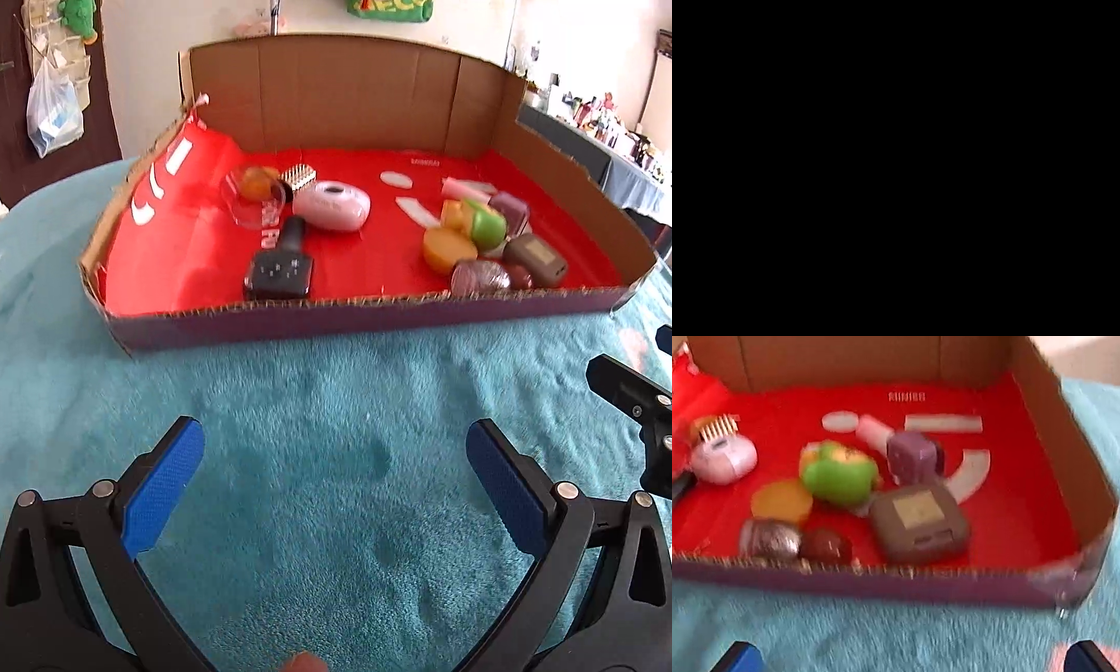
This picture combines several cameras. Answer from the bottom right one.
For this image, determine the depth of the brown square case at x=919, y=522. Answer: ~189 millimeters
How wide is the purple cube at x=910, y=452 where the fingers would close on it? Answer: ~36 millimeters
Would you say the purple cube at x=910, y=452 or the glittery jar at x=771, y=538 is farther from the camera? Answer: the purple cube
